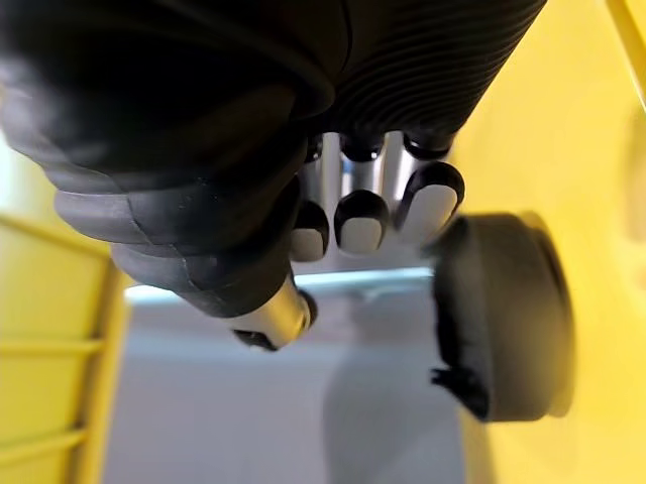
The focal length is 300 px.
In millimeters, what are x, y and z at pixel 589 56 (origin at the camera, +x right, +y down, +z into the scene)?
(170, -122, 184)

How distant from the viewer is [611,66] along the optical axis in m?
0.168

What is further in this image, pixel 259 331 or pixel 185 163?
pixel 259 331

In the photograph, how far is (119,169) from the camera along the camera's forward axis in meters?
0.049

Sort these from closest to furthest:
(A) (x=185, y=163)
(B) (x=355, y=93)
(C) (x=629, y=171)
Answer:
(A) (x=185, y=163) < (B) (x=355, y=93) < (C) (x=629, y=171)

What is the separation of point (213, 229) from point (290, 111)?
0.028 metres

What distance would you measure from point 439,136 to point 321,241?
0.056m

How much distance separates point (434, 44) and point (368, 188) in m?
0.066

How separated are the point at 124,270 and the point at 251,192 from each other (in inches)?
1.54

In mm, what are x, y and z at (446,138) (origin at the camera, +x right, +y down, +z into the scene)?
(42, -37, 96)

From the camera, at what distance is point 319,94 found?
0.060 metres

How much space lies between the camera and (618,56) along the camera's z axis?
16.2 centimetres

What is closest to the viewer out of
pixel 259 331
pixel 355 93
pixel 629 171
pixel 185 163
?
pixel 185 163

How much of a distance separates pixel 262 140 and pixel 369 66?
3.0 cm

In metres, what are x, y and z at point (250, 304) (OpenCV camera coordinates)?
(-0.018, 0.014, 0.085)

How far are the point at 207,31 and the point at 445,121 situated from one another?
68mm

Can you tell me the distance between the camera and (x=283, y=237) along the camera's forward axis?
7.8 centimetres

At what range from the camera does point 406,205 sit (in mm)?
119

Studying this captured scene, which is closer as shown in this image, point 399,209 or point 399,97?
point 399,97

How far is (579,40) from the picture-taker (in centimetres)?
19.3

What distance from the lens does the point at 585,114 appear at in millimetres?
190

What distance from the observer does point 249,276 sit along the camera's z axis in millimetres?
75

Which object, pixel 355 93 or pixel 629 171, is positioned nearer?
pixel 355 93
